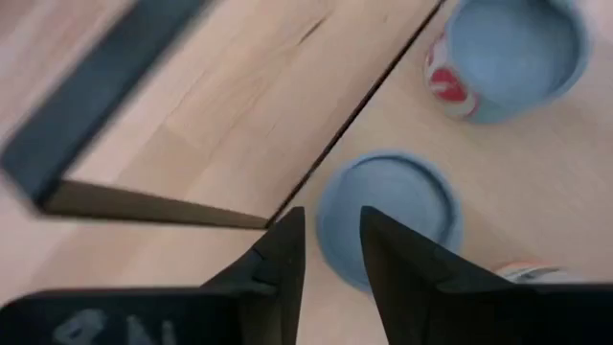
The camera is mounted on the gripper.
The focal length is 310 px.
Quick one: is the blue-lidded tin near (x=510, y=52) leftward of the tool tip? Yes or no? no
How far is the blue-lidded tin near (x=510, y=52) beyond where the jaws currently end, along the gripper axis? 6.3 cm
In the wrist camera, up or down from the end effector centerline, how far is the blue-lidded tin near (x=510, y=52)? up: 5.8 cm
